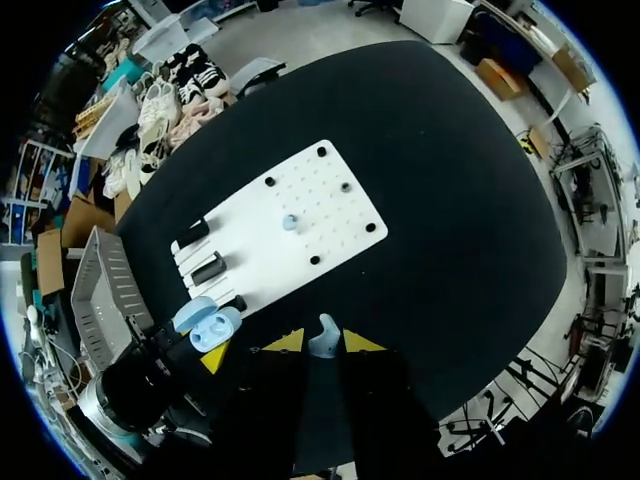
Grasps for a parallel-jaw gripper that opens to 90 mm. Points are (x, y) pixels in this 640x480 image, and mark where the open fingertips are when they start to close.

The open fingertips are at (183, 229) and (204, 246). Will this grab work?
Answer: Yes

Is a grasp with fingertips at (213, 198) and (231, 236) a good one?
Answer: No

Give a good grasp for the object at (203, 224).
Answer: [[194, 222], [202, 246]]

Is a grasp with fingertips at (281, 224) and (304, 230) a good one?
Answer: Yes

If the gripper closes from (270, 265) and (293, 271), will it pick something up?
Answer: No

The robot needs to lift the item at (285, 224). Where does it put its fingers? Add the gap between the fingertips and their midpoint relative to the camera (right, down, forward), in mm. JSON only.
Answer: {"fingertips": [[284, 238], [300, 212]], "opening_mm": 38, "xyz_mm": [-40, -32, 261]}

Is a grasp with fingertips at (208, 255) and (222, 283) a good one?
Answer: Yes

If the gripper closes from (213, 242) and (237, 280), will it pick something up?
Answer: Yes

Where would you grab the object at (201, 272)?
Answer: [[208, 256], [221, 282]]

